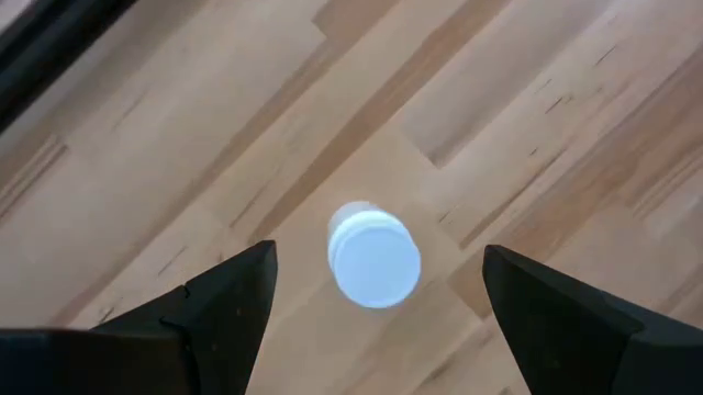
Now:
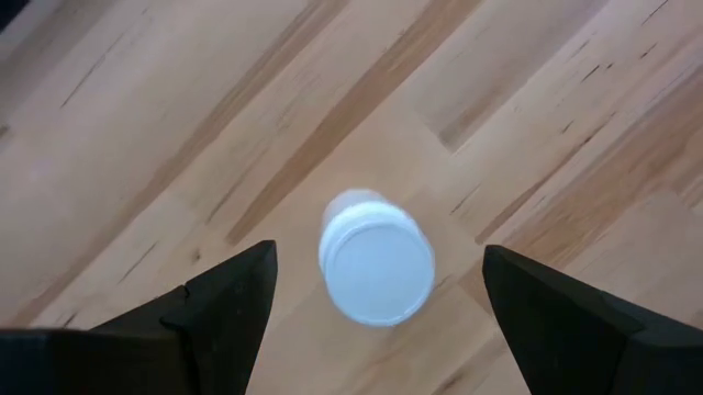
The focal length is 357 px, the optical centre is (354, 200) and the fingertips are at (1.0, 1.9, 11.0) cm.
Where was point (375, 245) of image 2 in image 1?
[373, 244]
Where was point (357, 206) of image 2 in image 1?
[358, 215]
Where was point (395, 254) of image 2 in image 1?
[389, 251]
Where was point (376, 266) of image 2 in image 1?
[374, 261]
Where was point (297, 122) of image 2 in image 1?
[304, 147]
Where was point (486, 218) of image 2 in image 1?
[467, 227]
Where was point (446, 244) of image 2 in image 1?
[433, 248]
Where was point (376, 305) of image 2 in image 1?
[372, 299]
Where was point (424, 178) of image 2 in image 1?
[414, 191]
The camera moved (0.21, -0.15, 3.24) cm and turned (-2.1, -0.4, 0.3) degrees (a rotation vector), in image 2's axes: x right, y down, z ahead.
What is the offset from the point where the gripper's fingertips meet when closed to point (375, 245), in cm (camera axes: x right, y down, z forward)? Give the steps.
In image 1: (373, 244)
Lens distortion: small
Corrected for the turn = (373, 244) rotated by (2.1, 0.4, -0.3) degrees = (376, 231)
Parallax in y = 231 - 245 = -14 px
Pixels from centre = 231 - 200 = 31 px
Depth = (focal length * move down - pixels from centre * move ahead) / parallax = (357 * (-0.15) - 31 * 3.24) / (-14) = (-53.55 - 100.44) / (-14) = -153.99 / (-14) = 11.0 cm
Right of the camera = (x - centre x) * depth / focal length = (375 - 354) * 11.0 / 357 = 0.6 cm
Down from the camera = (y - centre y) * depth / focal length = (245 - 200) * 11.0 / 357 = 1.4 cm
From the fingertips = (right, down, depth) - fingertips = (0.6, 1.4, 11.0) - (1.0, 1.9, 11.0) = (-0.4, -0.5, 0.0) cm
If I closed now, would that point be between the fingertips? yes
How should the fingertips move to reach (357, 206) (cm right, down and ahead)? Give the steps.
In image 1: (358, 215)
Lens distortion: small
Corrected for the turn = (358, 215) rotated by (2.1, 0.4, -0.3) degrees = (361, 202)
Parallax in x = 361 - 357 = 4 px, too small to triangulate
Depth: about 13.3 cm
Right of the camera = (x - centre x) * depth / focal length = (357 - 354) * 13.3 / 357 = 0.1 cm
Down from the camera = (y - centre y) * depth / focal length = (206 - 200) * 13.3 / 357 = 0.2 cm
From the fingertips = (right, down, depth) - fingertips = (0.1, 0.2, 13.3) - (1.0, 1.9, 11.0) = (-0.9, -1.7, 2.3) cm
If I closed now, would that point be between the fingertips? no
